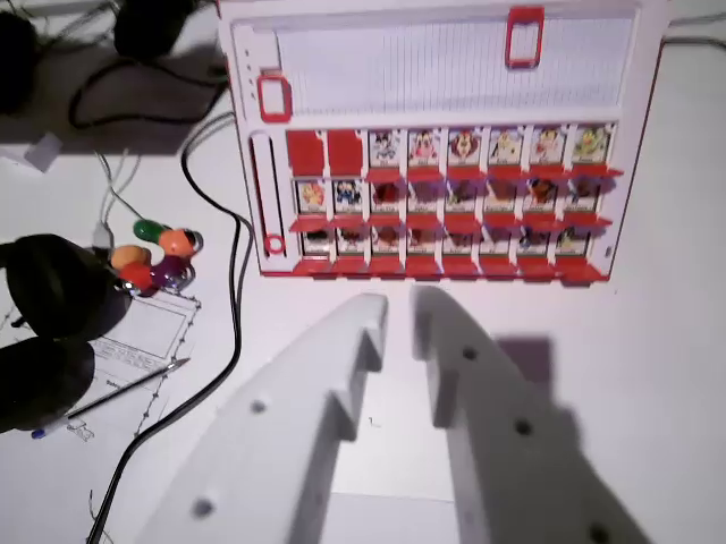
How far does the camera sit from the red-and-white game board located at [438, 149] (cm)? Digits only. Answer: 31
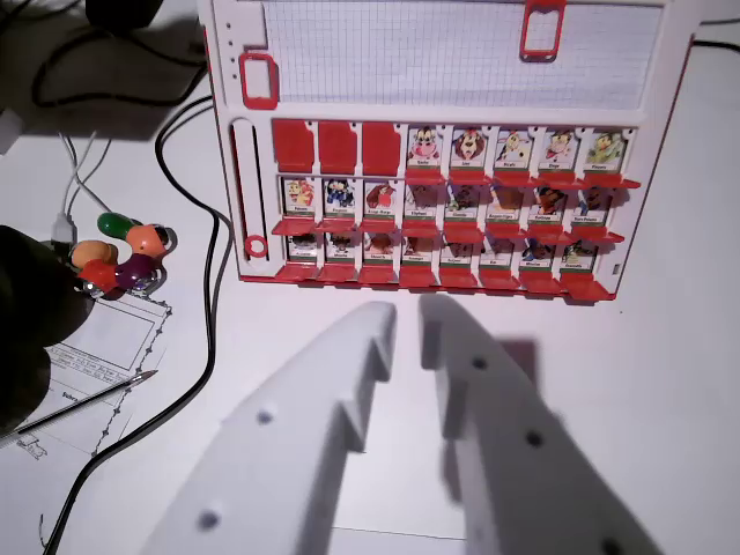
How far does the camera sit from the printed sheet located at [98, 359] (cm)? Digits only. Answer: 33
